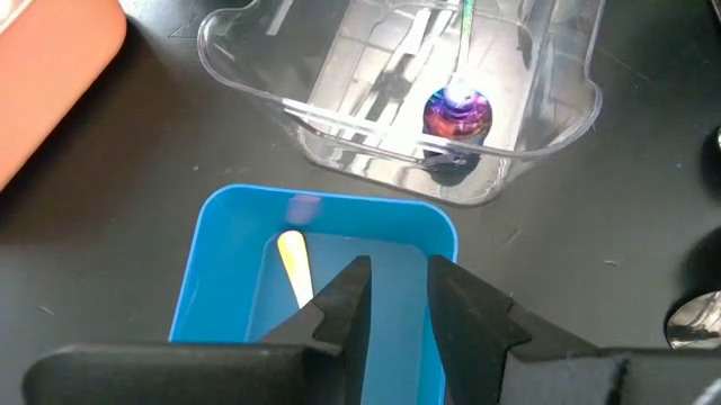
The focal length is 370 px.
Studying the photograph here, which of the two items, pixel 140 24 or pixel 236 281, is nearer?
pixel 236 281

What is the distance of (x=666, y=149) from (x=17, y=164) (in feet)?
1.485

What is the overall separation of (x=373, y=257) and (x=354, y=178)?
2.25 inches

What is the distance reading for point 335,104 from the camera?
27.4cm

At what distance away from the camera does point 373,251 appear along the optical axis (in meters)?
0.240

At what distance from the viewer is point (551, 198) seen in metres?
0.235

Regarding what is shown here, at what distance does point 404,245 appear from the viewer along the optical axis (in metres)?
0.238

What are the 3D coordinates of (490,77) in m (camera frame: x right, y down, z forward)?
(0.092, -0.094, 0.263)

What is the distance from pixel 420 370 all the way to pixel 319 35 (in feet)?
0.843

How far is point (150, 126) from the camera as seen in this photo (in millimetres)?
289

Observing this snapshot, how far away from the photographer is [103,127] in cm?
29.4

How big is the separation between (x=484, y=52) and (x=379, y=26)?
0.277 feet

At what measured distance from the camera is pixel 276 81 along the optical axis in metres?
0.285

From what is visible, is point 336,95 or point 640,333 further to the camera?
point 336,95

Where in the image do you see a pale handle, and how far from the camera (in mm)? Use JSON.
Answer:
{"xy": [295, 264], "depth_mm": 237}

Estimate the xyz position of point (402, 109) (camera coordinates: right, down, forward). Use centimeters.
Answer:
(2.8, -7.0, 26.5)

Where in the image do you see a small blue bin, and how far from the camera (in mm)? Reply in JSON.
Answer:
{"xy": [389, 295], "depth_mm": 231}

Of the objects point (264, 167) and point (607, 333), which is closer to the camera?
point (607, 333)

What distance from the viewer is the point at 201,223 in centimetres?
18.0
